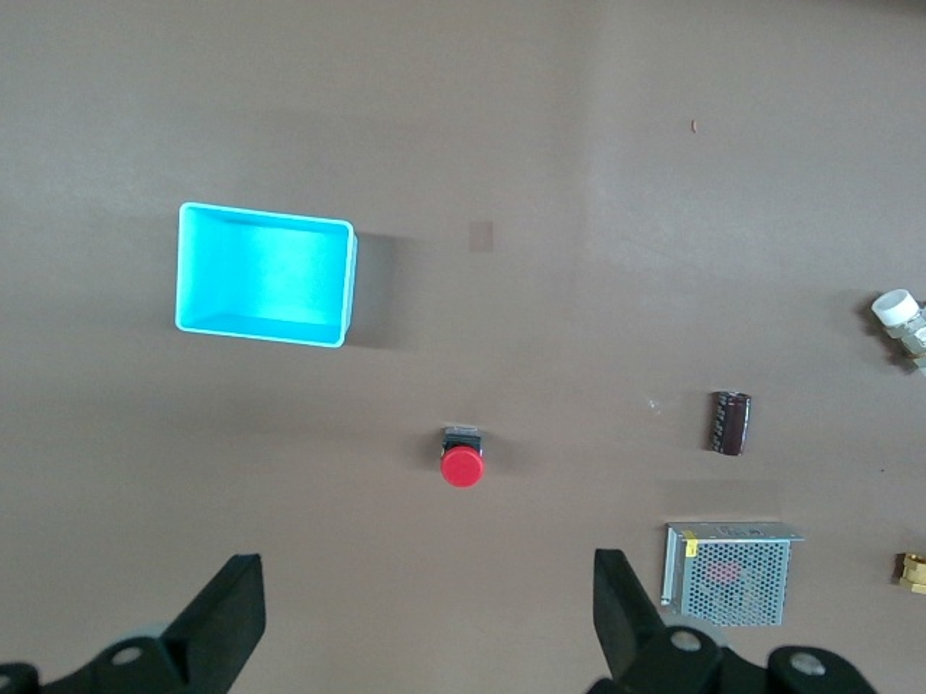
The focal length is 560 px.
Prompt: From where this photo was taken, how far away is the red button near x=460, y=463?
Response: 504 mm

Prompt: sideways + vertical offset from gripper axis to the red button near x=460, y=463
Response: Right by 4 mm, down by 66 mm

